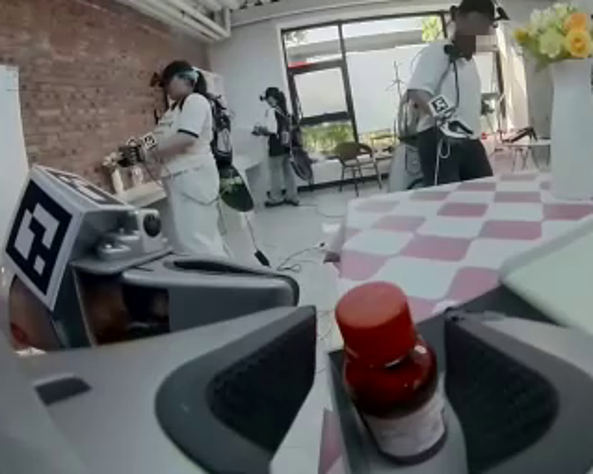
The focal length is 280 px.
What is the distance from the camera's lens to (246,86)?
3842 millimetres

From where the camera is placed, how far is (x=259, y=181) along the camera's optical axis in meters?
4.159

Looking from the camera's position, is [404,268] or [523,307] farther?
[404,268]

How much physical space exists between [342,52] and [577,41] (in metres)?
4.052

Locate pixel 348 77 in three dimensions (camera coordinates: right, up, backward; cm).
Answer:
(66.7, 230.0, -358.3)

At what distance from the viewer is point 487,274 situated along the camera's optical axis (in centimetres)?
25.8

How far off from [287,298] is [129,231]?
0.432 feet

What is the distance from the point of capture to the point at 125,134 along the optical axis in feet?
8.347

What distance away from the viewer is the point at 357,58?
11.308ft

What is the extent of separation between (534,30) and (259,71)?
4.125 meters

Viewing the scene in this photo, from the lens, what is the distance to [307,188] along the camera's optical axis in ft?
14.150

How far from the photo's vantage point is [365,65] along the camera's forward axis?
11.360 ft

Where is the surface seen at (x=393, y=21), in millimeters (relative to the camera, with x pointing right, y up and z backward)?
(1259, 3114, -3119)

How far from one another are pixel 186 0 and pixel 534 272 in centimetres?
441.3

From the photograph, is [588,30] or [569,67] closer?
[588,30]

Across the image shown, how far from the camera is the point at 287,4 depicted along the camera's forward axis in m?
3.220

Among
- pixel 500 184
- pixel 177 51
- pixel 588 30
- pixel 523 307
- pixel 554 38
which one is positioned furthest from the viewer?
pixel 177 51

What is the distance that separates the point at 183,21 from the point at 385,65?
2.826 m

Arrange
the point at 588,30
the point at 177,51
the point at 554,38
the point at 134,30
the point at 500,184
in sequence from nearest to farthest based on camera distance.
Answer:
the point at 588,30, the point at 554,38, the point at 500,184, the point at 134,30, the point at 177,51

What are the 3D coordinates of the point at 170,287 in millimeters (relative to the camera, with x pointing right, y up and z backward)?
(-75, -31, -172)

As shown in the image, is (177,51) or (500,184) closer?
(500,184)

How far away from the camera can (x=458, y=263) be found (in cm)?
29.5

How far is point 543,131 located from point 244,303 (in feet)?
15.602
